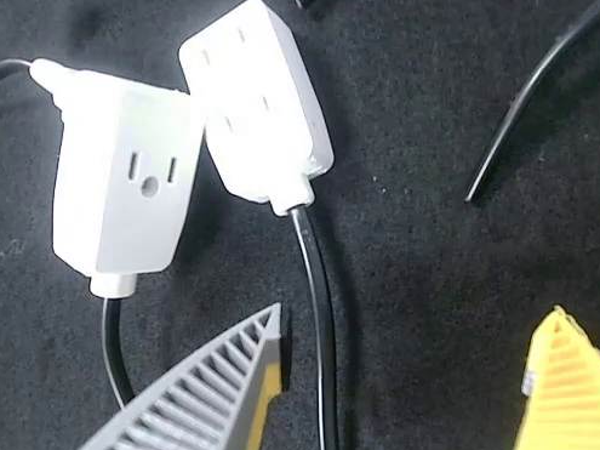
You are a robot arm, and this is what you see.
Q: State how much farther from the camera the spot at pixel [81, 290] is than the spot at pixel [552, 1]. (in inches) Return JSON.
A: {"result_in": 1.8}
Q: State how much farther from the camera the spot at pixel [81, 371] is than the spot at pixel [549, 171]. (in inches) Return JSON.
A: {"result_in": 1.8}
Q: State how much farther from the camera the spot at pixel [107, 66] is than the spot at pixel [66, 206]. (in inches) Return JSON.
A: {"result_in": 1.6}
Q: From the spot at pixel [107, 66], how far is the spot at pixel [549, 171]? (in inches) Return JSON.
A: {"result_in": 5.8}
Q: How far away from the viewer does the spot at pixel [337, 289] sit? (in inches) Return JSON.
A: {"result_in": 5.9}
Q: distance the spot at pixel [66, 206] and the spot at pixel [81, 371]
(in inches) Return JSON.
A: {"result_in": 2.3}
